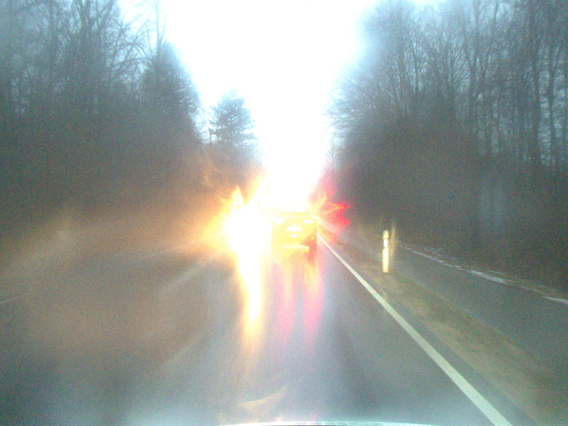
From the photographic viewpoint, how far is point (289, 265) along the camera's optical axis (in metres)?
20.9

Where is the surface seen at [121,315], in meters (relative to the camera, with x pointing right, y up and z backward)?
(-2.47, -1.48, -8.84)

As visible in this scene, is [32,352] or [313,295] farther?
[313,295]

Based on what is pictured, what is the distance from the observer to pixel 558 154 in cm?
2069

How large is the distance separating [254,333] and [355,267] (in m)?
8.26

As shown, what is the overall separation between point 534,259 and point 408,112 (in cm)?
1869

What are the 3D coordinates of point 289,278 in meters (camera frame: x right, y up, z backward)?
(0.19, -2.25, -20.79)

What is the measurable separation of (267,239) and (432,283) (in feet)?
29.5

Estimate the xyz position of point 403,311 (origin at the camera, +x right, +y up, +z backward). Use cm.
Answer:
(177, -140, -848)

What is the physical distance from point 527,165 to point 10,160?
21210 millimetres

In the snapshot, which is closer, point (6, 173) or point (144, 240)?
point (6, 173)

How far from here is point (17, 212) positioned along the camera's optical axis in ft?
77.7

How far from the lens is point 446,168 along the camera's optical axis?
125ft

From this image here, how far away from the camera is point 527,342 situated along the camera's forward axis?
7.13 m

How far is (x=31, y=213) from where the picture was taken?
23.7 metres

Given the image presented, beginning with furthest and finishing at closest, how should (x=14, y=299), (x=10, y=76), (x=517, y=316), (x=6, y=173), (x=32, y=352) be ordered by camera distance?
(x=6, y=173), (x=10, y=76), (x=14, y=299), (x=517, y=316), (x=32, y=352)

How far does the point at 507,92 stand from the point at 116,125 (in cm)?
2464

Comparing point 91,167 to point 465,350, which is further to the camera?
point 91,167

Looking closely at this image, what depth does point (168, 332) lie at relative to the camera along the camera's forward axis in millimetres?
7538

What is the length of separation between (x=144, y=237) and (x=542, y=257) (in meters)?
26.3

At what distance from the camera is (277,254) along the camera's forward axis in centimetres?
2090

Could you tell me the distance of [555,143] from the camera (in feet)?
65.4

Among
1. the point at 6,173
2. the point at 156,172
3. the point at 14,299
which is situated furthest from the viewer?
the point at 156,172
